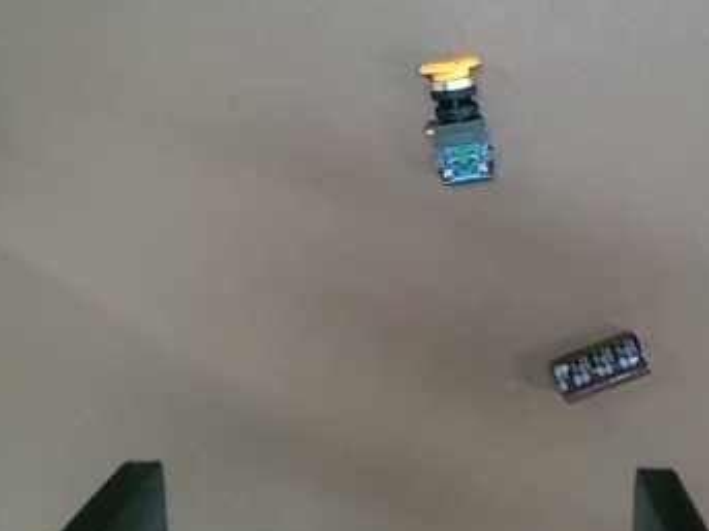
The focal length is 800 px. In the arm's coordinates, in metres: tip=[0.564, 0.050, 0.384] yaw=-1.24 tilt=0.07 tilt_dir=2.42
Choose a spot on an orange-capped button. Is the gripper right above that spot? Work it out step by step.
Orange-capped button: pixel (455, 120)
Spot straight below the gripper: (473, 199)
Error right in the picture ≈ -0.010 m
Error up in the picture ≈ 0.055 m
Picture right, in the arm's axes = (cos(yaw), sin(yaw)) = (cos(-1.24), sin(-1.24)) = (0.325, -0.946)
Picture up, in the arm's axes = (-sin(yaw), cos(yaw)) = (0.946, 0.325)
Move = error right × picture right + error up × picture up = -0.010 × (0.325, -0.946) + 0.055 × (0.946, 0.325) = (0.049, 0.027) m
Target = tip + move = (0.564, 0.050) + (0.049, 0.027) = (0.613, 0.077) m
Distance to move = √(0.049² + 0.027²) = 0.056 m
Lined up (within 0.02 m)? 0.056 ≥ 0.02, so no
